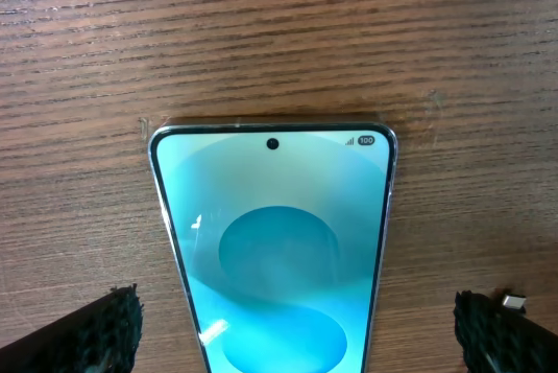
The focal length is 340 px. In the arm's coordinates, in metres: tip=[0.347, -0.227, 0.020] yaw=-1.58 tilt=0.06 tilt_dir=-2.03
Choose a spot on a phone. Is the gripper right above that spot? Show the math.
Phone: pixel (275, 188)
Spot straight below the gripper: (298, 255)
Error right in the picture ≈ -0.007 m
Error up in the picture ≈ 0.026 m
Picture right, in the arm's axes = (cos(yaw), sin(yaw)) = (cos(-1.58), sin(-1.58)) = (-0.009, -1.000)
Picture up, in the arm's axes = (-sin(yaw), cos(yaw)) = (1.000, -0.009)
Move = error right * picture right + error up * picture up = -0.007 * (-0.009, -1.000) + 0.026 * (1.000, -0.009) = (0.026, 0.007) m
New position = tip + move = (0.347, -0.227) + (0.026, 0.007) = (0.373, -0.220) m
Length of the move = sqrt(0.026^2 + 0.007^2) = 0.027 m
Lined up (within 0.02 m)? 0.027 >= 0.02, so no
